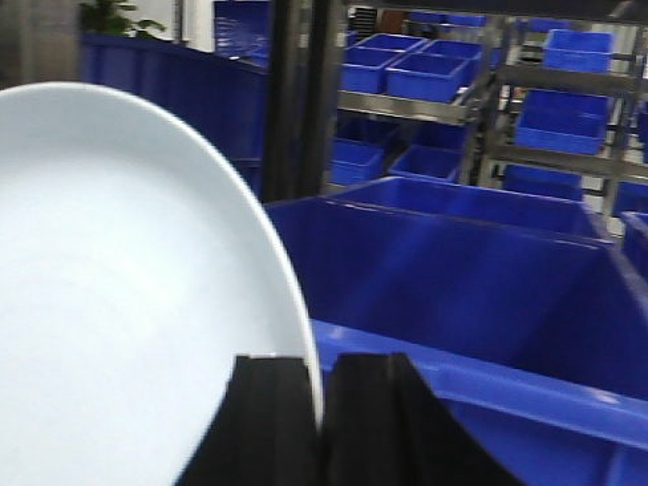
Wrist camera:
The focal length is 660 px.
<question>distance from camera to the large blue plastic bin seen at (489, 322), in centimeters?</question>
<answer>71.3 cm</answer>
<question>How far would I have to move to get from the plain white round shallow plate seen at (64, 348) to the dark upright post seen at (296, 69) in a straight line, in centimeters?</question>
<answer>82.5 cm</answer>
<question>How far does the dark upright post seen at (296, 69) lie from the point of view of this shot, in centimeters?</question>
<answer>93.5 cm</answer>
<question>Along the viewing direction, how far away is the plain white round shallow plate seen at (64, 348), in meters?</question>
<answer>0.158 m</answer>
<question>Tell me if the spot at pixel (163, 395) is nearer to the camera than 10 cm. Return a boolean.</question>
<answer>False</answer>
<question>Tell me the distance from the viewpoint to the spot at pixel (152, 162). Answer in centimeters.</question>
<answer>15.2 cm</answer>
